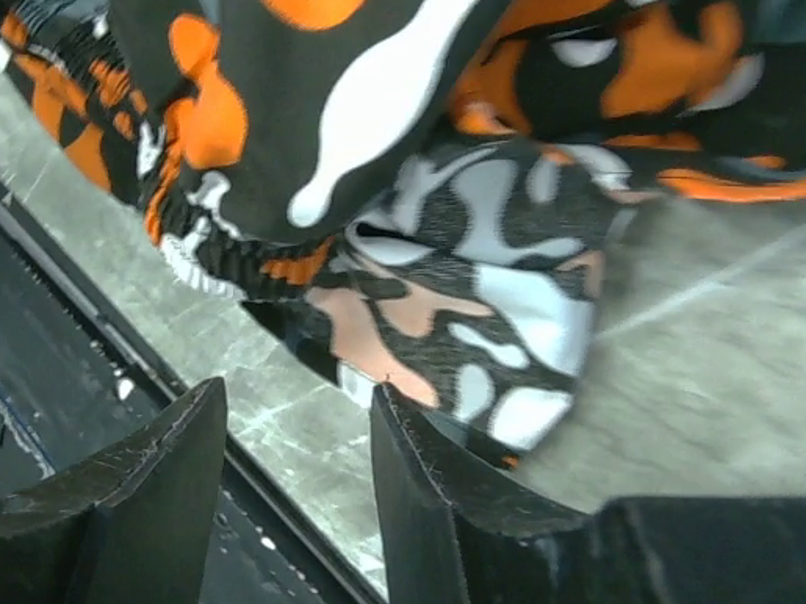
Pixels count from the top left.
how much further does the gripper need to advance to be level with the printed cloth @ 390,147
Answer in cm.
2.3
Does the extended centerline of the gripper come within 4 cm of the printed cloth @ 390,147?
No
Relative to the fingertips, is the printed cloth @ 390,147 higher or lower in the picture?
Higher
